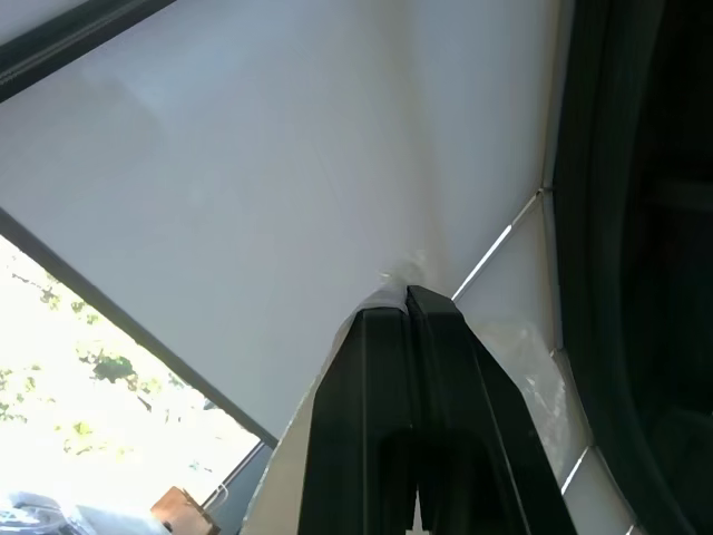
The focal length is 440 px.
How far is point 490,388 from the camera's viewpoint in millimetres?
67

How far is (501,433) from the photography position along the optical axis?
0.199 feet

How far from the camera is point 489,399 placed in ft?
0.21

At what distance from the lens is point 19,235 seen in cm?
63.2

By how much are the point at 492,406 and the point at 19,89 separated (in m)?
0.71

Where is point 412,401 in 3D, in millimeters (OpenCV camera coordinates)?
(8, 20, 66)

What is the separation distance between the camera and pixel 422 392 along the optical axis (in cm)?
6.7

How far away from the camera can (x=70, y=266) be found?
0.68 meters

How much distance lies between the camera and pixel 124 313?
750 millimetres

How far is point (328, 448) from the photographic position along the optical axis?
0.199 ft

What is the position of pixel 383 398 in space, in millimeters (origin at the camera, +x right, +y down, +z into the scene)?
(4, 19, 64)

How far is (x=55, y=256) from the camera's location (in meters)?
0.67

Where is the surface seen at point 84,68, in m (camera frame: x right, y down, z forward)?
(-0.376, -0.279, 0.599)
